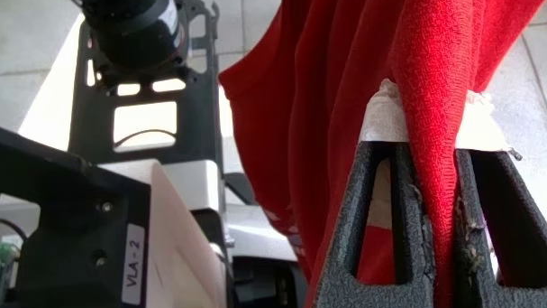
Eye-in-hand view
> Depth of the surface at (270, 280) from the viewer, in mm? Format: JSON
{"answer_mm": 793}
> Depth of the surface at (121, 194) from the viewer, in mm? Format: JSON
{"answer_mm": 320}
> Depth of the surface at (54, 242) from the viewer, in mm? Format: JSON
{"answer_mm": 310}
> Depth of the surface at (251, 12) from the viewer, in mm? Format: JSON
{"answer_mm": 1339}
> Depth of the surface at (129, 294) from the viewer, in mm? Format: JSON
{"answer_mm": 300}
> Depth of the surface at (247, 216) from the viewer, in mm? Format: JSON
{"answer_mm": 815}
